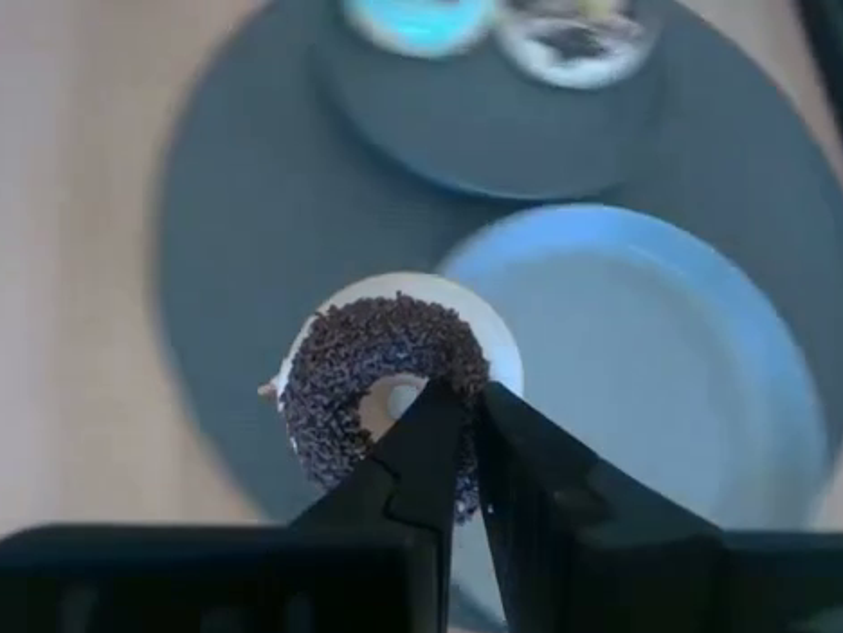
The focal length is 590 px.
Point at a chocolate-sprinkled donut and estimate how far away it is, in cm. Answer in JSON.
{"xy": [373, 390], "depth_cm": 11.0}
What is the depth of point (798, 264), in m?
0.31
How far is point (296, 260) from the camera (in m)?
0.27
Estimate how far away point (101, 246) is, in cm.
26.0
